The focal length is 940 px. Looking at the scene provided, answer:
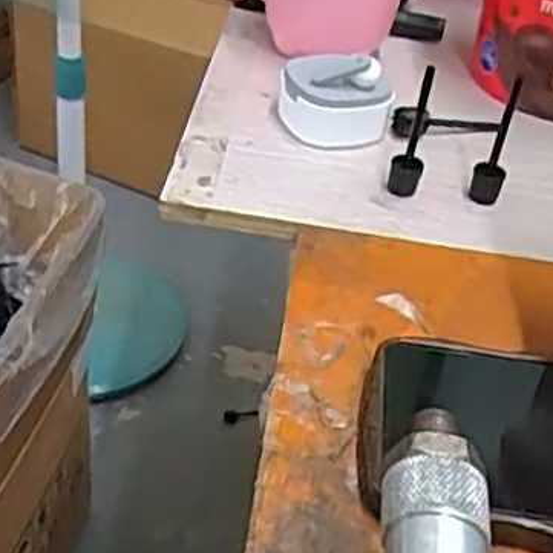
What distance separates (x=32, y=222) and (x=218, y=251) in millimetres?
604

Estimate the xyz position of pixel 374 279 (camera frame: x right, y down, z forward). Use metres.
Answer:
(0.040, 0.001, 0.383)

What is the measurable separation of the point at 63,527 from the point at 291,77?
28.16 inches

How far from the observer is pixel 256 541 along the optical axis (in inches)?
11.06

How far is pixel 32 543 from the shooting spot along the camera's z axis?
91.3 cm

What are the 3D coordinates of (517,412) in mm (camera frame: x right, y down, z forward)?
(101, 57, 398)

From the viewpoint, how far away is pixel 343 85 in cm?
46.7

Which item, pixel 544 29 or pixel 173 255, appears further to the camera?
pixel 173 255

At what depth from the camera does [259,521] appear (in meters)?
0.288

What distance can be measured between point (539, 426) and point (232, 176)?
0.587 ft

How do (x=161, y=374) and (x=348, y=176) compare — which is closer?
(x=348, y=176)

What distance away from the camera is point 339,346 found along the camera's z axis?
1.165 ft

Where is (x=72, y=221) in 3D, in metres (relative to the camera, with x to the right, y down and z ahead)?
(-0.196, -0.053, 0.897)

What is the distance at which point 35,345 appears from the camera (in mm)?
720

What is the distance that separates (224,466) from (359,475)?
983mm

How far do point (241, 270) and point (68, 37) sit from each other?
0.519m

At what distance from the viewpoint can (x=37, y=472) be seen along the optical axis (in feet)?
2.809

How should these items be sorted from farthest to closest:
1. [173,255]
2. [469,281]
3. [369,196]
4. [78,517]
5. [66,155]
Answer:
1. [173,255]
2. [66,155]
3. [78,517]
4. [369,196]
5. [469,281]

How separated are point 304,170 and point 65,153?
0.838 meters

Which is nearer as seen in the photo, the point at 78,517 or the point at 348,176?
the point at 348,176

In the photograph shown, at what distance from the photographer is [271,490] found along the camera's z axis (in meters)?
0.297

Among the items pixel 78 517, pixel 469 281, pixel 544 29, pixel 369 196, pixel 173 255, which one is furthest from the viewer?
pixel 173 255

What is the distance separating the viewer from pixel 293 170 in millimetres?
453
